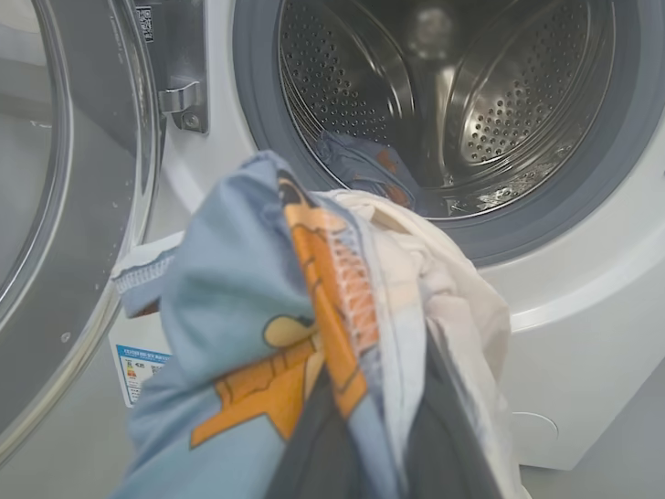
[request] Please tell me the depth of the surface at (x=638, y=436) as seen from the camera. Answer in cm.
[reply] 62.1
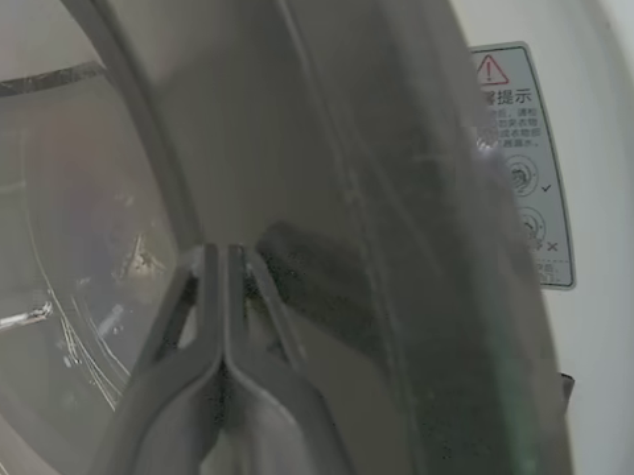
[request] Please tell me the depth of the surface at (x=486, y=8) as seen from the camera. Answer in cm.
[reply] 19.8
